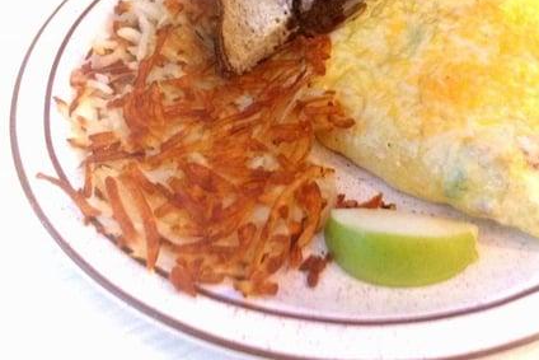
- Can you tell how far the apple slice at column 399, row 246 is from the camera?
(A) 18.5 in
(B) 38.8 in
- A
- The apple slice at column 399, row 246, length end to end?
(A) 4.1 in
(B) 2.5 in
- B
